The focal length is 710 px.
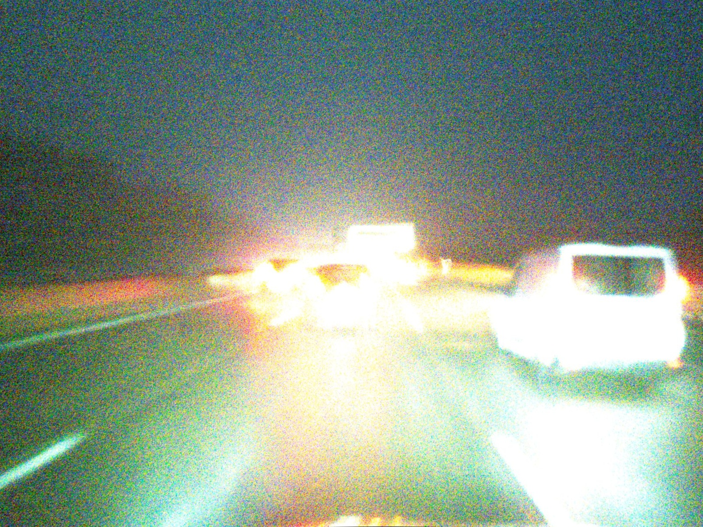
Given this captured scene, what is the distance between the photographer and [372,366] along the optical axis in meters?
10.4

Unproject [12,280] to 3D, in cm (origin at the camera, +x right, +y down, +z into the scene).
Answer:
(-777, 38, 1670)

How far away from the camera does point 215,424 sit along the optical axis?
273 inches

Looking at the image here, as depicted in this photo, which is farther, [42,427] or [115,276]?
[115,276]

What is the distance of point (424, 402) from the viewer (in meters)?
7.95

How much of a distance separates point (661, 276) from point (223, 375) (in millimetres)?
5885

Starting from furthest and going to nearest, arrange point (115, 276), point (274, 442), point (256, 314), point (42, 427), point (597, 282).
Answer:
point (256, 314)
point (115, 276)
point (597, 282)
point (42, 427)
point (274, 442)

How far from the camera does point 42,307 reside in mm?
17170

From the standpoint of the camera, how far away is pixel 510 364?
35.8ft

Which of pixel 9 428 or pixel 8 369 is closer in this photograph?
pixel 9 428

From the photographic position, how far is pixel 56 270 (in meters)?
19.5

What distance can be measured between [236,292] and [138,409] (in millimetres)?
19536

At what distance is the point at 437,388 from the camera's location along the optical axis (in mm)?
9035

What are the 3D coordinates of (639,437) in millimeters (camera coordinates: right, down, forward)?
(2919, 1685, 7079)

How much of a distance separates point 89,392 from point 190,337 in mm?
6128

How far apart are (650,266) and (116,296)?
17.6 m

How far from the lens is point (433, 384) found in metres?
9.23

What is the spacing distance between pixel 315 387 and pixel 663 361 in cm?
412

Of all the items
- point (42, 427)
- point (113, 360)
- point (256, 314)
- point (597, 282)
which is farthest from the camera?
point (256, 314)

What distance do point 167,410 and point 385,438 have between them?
2.43 meters

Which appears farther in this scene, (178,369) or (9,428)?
(178,369)

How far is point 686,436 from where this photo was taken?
22.2ft

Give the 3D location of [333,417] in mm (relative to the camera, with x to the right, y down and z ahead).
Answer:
(-180, 1490, 7222)
